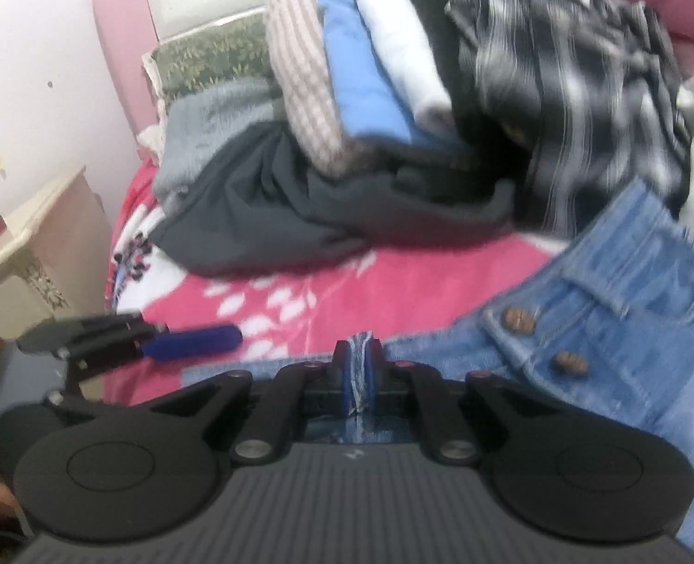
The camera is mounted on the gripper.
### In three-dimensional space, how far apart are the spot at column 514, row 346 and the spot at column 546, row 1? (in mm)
Approx. 239 millimeters.

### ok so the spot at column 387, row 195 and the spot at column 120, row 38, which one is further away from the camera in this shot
The spot at column 120, row 38.

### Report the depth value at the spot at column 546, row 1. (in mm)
Approx. 156 millimeters.

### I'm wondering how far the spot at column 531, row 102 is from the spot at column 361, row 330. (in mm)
Approx. 171 millimeters.

